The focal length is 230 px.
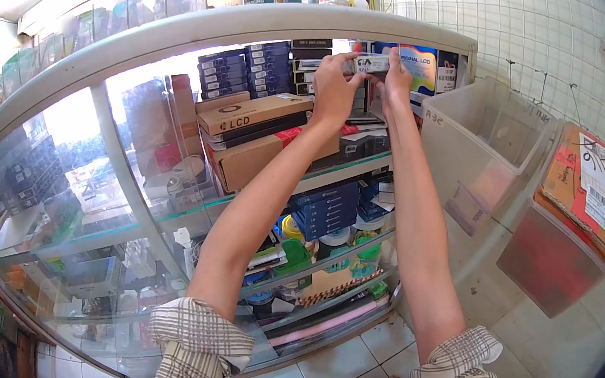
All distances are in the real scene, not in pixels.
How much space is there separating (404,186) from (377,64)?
0.678 ft

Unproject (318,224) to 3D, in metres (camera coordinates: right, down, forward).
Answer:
(0.035, 0.080, 0.517)

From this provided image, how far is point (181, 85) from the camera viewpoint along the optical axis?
319 millimetres

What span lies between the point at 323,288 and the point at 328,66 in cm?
72.8

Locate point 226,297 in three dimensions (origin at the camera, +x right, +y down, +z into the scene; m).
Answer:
(-0.075, 0.110, 0.208)

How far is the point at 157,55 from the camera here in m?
0.156

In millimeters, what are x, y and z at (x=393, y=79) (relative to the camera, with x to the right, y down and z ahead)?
(140, -165, 309)

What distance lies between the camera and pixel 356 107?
56.8 cm

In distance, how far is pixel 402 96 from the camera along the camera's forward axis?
0.296 metres

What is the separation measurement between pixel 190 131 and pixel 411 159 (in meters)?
0.357

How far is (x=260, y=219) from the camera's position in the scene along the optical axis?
0.250m

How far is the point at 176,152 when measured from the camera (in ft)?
1.198

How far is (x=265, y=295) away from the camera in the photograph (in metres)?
0.604

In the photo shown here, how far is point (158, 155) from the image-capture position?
1.150 ft

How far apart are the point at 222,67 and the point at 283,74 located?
0.426ft

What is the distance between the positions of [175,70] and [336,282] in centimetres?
81.9

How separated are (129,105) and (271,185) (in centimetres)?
29.2

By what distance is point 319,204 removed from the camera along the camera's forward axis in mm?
488
